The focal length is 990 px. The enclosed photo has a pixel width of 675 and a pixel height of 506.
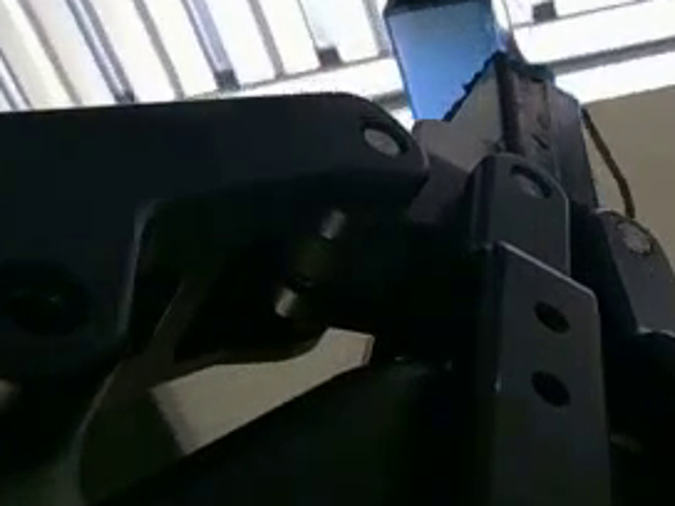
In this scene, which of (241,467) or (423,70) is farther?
(423,70)

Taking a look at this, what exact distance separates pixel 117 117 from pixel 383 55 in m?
0.27

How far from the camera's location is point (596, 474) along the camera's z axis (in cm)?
7.7

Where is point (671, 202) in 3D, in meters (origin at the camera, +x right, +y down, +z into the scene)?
(0.460, -0.069, 1.310)

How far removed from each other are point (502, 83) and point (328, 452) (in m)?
0.09

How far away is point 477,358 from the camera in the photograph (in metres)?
0.09

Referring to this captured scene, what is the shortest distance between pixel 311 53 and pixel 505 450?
0.987 ft

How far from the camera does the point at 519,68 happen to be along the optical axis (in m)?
0.16

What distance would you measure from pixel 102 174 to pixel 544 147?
7.1 cm

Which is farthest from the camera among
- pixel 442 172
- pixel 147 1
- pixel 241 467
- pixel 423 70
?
pixel 147 1

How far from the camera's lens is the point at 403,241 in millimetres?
111

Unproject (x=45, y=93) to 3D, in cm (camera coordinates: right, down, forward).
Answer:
(-11.0, -6.2, 39.3)

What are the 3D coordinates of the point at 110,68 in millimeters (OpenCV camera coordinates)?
(-85, -71, 383)

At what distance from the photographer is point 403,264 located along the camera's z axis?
0.369 ft

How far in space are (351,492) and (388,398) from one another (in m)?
0.01

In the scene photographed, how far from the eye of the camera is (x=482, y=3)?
0.573ft

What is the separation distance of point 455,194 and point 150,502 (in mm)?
60

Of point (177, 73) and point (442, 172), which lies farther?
point (177, 73)

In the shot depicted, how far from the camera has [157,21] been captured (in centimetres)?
36.4

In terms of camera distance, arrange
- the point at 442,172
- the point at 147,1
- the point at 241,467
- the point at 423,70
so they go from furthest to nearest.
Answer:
the point at 147,1, the point at 423,70, the point at 442,172, the point at 241,467

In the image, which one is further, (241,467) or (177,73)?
(177,73)

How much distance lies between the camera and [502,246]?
0.327ft

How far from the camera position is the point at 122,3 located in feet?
1.19
